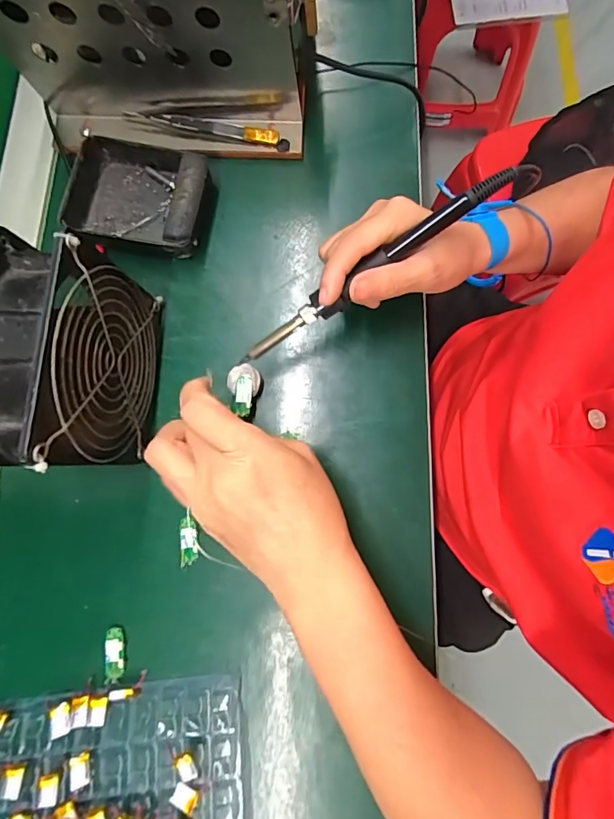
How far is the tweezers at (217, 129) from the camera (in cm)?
37.4
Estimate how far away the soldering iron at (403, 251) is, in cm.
29.0
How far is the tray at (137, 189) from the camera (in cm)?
34.8
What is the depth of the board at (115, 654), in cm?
28.9
